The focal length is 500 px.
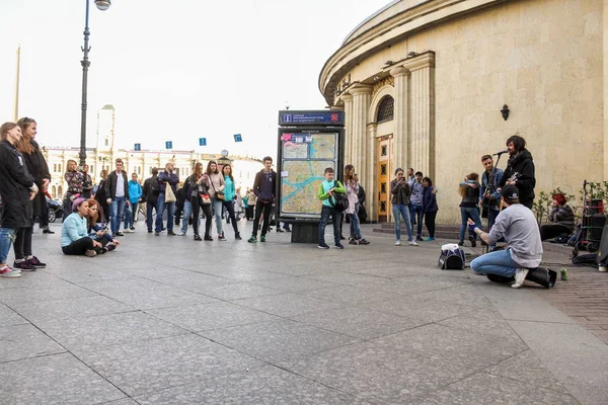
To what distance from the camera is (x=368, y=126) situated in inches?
960

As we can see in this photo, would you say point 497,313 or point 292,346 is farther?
point 497,313

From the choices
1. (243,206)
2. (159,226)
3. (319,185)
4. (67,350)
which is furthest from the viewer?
(243,206)

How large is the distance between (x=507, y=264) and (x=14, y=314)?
5.48 m

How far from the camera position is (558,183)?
1508 cm

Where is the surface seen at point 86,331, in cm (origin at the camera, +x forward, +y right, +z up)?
(362, -159, -94)

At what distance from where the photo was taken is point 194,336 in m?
3.57

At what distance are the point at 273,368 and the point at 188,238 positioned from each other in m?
11.0

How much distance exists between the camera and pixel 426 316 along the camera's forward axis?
439 centimetres

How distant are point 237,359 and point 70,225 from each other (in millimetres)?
6422

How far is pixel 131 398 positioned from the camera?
2.44 meters

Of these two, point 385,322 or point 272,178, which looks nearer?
point 385,322

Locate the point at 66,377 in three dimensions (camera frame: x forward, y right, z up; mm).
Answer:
(2691, -1289, -948)

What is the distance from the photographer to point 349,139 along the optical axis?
25672mm

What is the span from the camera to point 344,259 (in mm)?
8781

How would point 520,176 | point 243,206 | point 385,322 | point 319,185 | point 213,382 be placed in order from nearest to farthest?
point 213,382 < point 385,322 < point 520,176 < point 319,185 < point 243,206

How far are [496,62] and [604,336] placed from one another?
14780 mm

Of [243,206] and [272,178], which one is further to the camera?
[243,206]

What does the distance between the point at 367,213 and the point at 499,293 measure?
17719 mm

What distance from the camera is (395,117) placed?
68.1ft

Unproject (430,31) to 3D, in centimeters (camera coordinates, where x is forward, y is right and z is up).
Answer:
(1917, 488, 660)

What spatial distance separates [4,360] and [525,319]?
405cm

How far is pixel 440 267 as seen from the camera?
7.82 meters
